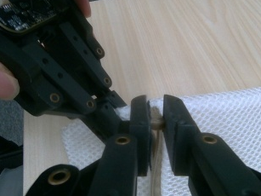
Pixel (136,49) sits 21.4 centimeters from the camera.
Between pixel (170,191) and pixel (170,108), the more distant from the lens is pixel (170,191).
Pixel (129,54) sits 21.2 centimeters from the camera.
